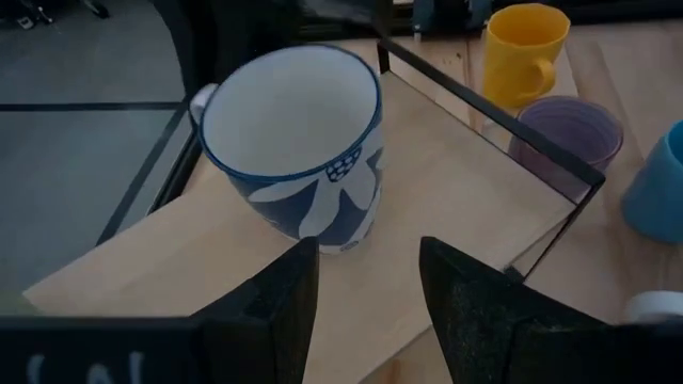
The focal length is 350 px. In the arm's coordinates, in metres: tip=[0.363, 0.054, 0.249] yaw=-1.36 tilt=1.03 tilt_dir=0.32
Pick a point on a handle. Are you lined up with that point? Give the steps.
Handle: pixel (655, 305)
Spot straight below the gripper: (397, 348)
Gap right in the image ~ 0.172 m
Gap up in the image ~ 0.032 m
Image right, in the arm's axes = (cos(yaw), sin(yaw)) = (cos(-1.36), sin(-1.36)) = (0.209, -0.978)
Image up, in the arm's axes = (-sin(yaw), cos(yaw)) = (0.978, 0.209)
Move = gap right * image right + gap up * image up = 0.172 * (0.209, -0.978) + 0.032 * (0.978, 0.209) = (0.067, -0.162) m
Target = tip + move = (0.363, 0.054) + (0.067, -0.162) = (0.430, -0.108) m
Distance to move = sqrt(0.067**2 + (-0.162)**2) = 0.175 m
Lined up (within 0.02 m)? 0.175 >= 0.02, so no
